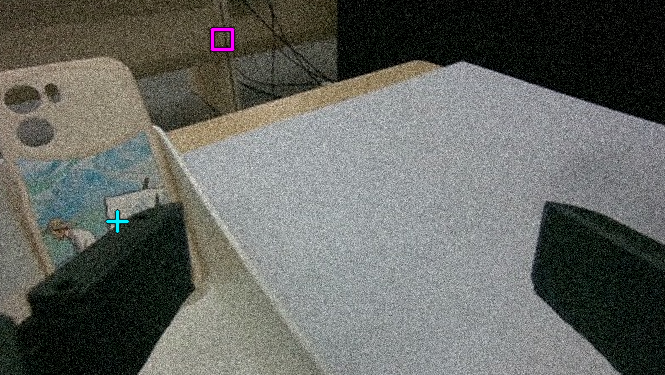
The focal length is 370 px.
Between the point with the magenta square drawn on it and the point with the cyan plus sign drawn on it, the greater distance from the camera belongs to the point with the magenta square drawn on it.
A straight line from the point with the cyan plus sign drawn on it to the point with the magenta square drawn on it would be 153.2 cm long.
